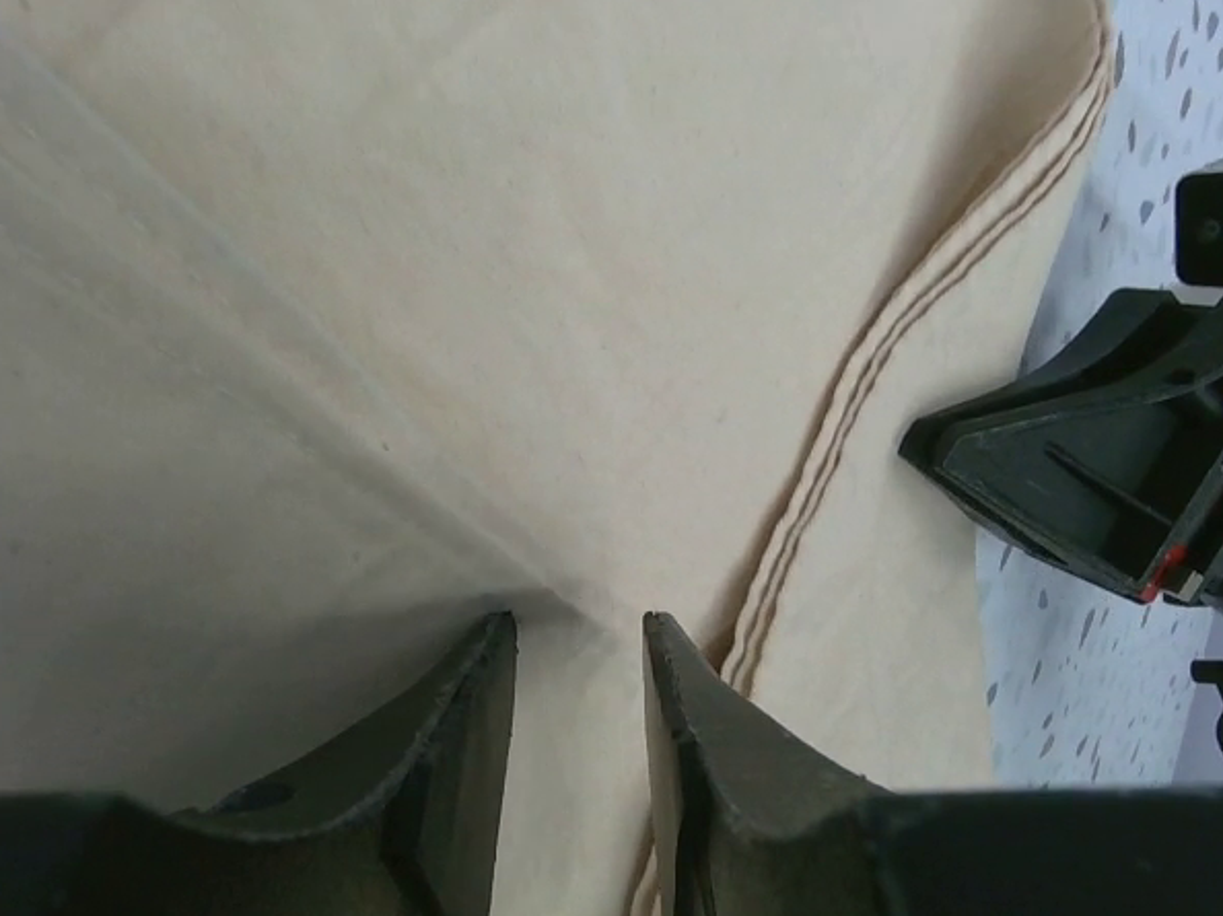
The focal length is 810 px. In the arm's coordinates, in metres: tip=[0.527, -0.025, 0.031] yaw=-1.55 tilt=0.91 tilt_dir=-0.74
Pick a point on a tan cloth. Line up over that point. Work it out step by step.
Tan cloth: at (412, 309)
Spot straight below the gripper: (531, 600)
Offset right in the picture ≈ -0.024 m
Offset up in the picture ≈ 0.057 m
Picture right, in the arm's axes = (cos(yaw), sin(yaw)) = (cos(-1.55), sin(-1.55)) = (0.021, -1.000)
Picture up, in the arm's axes = (-sin(yaw), cos(yaw)) = (1.000, 0.021)
Move = offset right * picture right + offset up * picture up = -0.024 * (0.021, -1.000) + 0.057 * (1.000, 0.021) = (0.056, 0.025) m
Goal = tip + move = (0.527, -0.025) + (0.056, 0.025) = (0.583, 0.000) m
Distance to move = sqrt(0.056^2 + 0.025^2) = 0.061 m
Already lined up (within 0.02 m)? 0.061 >= 0.02, so no
